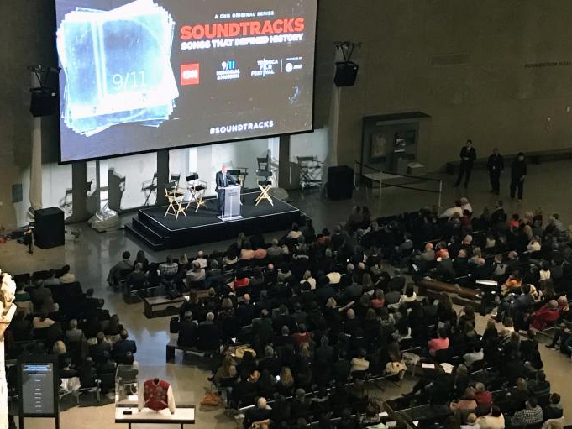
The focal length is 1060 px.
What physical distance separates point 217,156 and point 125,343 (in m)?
9.76

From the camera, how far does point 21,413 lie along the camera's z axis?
530 inches

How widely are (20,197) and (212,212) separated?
423 cm

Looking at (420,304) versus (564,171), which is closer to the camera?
(420,304)

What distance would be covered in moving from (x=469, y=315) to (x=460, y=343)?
2.53ft

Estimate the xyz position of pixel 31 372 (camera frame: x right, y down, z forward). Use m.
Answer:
(-3.25, 2.02, 13.47)

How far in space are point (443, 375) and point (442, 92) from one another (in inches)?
567

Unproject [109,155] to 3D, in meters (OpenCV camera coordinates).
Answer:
(-3.86, -1.29, 23.08)

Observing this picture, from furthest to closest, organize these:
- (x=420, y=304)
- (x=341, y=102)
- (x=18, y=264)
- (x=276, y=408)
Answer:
1. (x=341, y=102)
2. (x=18, y=264)
3. (x=420, y=304)
4. (x=276, y=408)

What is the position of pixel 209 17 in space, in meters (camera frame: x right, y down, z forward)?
(-1.70, -4.38, 23.42)

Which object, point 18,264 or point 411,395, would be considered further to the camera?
point 18,264

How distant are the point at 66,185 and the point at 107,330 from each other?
7.34 m

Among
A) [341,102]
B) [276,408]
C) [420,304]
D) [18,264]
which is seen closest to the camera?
[276,408]

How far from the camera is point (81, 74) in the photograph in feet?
72.8

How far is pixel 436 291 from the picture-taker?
20477mm

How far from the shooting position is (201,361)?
17608mm

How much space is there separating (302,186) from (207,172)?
2902mm

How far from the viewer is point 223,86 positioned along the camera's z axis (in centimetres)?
2414

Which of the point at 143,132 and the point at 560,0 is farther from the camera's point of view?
the point at 560,0

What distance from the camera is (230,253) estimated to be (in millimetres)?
20706

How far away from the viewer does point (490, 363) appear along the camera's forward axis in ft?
55.3

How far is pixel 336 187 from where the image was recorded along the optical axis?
86.9 ft

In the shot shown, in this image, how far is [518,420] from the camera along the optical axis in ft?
48.9
